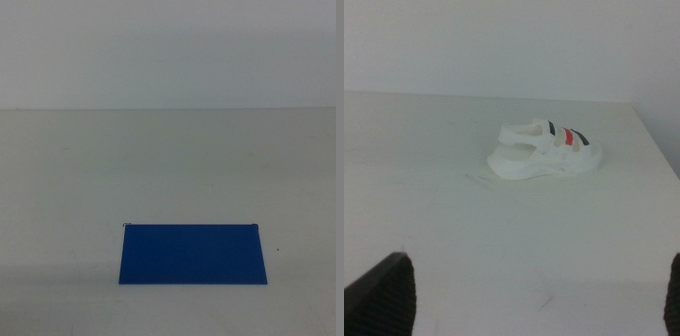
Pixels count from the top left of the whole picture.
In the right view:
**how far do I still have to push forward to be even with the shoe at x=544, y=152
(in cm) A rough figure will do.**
33

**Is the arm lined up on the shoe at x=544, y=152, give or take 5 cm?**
Nope

